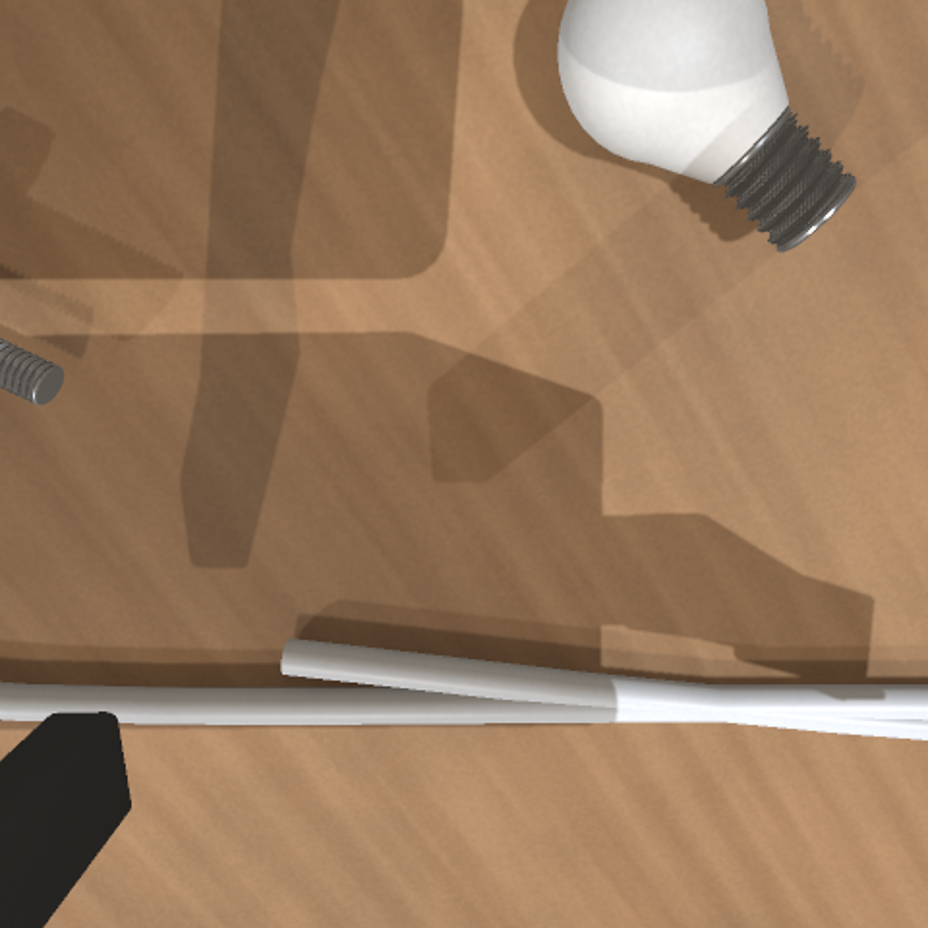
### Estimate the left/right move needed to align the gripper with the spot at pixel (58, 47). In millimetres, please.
61 to the left

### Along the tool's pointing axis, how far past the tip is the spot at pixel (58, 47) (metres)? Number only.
0.025

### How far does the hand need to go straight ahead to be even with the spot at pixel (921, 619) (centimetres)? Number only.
2.3

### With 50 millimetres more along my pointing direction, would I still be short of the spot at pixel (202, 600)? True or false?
false

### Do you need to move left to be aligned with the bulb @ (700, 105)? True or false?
false

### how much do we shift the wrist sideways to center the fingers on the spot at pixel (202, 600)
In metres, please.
0.051 to the left

